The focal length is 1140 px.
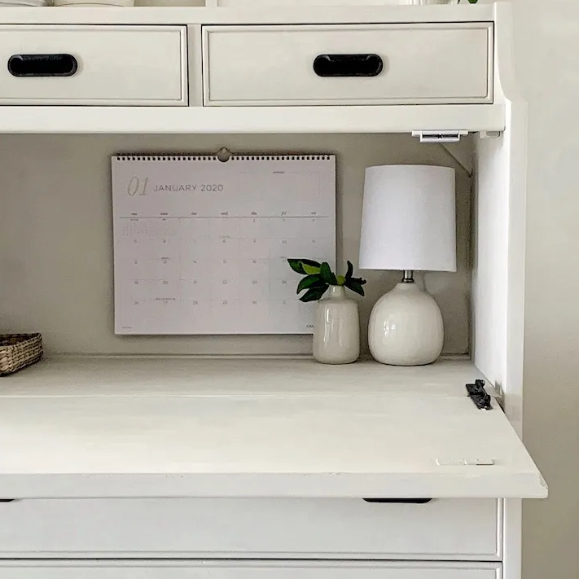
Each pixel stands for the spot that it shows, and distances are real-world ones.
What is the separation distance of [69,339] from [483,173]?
2.77 ft

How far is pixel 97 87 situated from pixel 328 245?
554mm

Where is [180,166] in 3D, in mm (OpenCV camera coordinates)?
(-204, -230, 2159)

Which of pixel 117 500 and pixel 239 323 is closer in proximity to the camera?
pixel 117 500

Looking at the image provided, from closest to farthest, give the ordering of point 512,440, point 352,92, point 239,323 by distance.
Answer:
1. point 512,440
2. point 352,92
3. point 239,323

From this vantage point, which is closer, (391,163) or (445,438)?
(445,438)

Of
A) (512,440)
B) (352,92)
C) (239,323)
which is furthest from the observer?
(239,323)

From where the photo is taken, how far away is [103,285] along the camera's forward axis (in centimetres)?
220

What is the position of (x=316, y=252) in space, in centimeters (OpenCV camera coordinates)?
(5, -7, 216)

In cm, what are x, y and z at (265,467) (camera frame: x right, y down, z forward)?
(-3, 22, 140)

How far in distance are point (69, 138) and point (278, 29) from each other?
56 centimetres

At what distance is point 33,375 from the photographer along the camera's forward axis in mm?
2012

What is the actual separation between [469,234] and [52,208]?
0.79 metres

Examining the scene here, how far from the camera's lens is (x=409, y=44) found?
1801mm

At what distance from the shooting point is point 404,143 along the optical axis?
2.15 metres

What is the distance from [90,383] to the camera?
1.93m

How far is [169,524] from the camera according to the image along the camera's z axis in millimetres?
1564

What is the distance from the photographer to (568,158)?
211 centimetres

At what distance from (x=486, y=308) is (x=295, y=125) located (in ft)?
1.50

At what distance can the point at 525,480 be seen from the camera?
1388mm

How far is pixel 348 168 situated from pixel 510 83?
48cm

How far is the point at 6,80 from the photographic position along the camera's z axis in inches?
71.7

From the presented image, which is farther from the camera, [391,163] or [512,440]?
[391,163]
